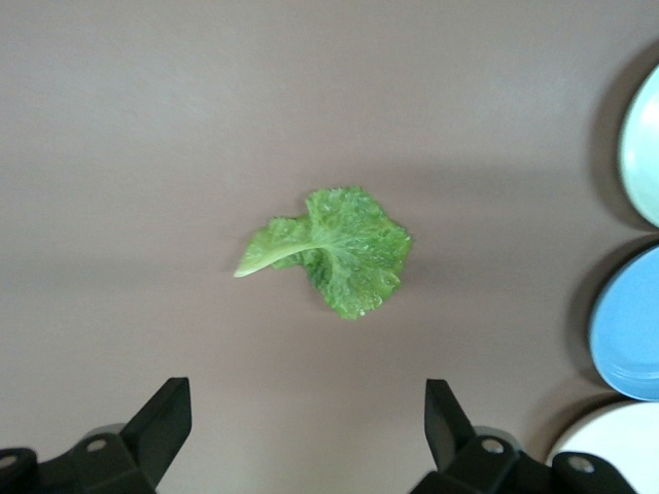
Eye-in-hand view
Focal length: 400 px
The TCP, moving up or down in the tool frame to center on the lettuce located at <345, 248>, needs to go 1.8 inches up.
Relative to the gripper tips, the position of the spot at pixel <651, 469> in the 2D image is lower.
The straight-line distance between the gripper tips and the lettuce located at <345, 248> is 9.4 inches.
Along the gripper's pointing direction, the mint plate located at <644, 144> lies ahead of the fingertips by 9.2 inches.
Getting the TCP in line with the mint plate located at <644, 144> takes 12.3 inches to the right and 5.8 inches up.
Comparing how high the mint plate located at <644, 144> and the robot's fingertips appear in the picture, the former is higher.
